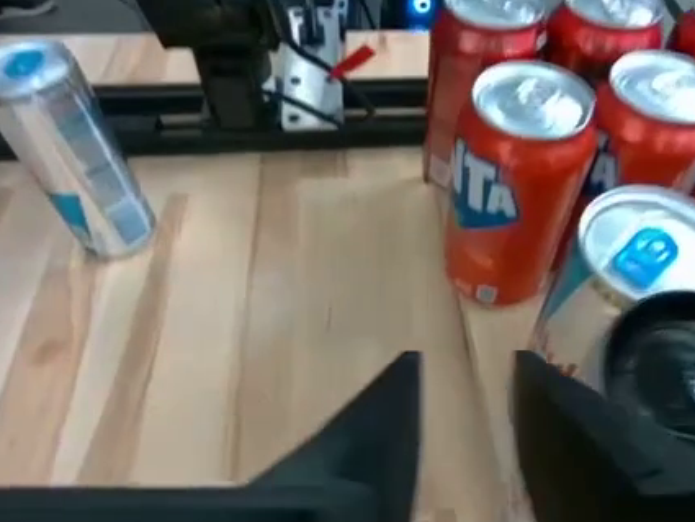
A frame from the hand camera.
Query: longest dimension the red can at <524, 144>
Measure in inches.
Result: 5.0 inches.
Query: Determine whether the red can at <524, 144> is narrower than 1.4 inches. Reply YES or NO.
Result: NO.
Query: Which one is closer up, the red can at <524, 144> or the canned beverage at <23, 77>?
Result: The red can.
